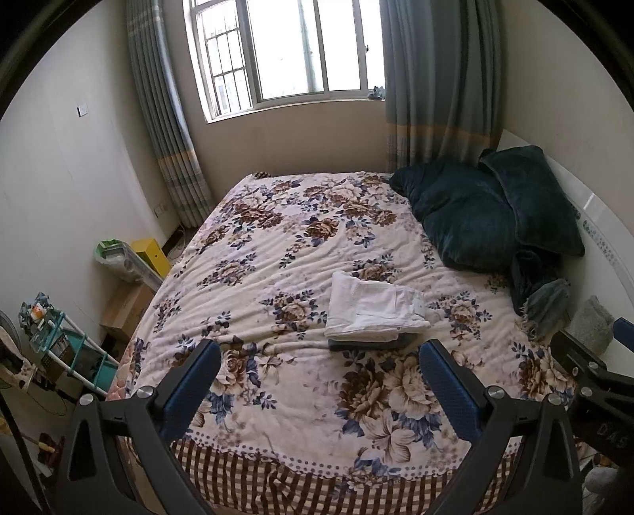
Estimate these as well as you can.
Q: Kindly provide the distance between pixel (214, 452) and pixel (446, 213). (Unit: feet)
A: 3.7 ft.
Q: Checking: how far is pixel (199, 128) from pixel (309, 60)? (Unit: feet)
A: 3.2 ft.
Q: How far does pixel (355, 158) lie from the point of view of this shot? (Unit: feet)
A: 5.2 ft.
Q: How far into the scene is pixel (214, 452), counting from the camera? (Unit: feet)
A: 1.4 ft.
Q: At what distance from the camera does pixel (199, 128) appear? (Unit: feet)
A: 4.9 ft.
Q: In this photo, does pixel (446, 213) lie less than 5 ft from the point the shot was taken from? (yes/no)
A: Yes.
